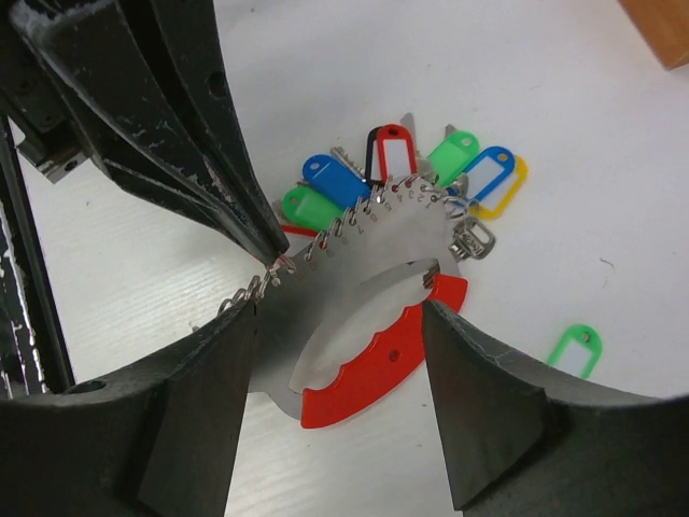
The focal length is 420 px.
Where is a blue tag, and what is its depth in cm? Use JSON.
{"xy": [326, 175], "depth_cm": 24.3}
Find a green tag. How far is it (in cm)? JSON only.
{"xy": [307, 209], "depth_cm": 24.1}
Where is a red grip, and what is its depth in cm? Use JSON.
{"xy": [393, 354], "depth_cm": 22.6}
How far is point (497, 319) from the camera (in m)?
0.236
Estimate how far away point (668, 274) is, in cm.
24.3
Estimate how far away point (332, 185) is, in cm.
24.3
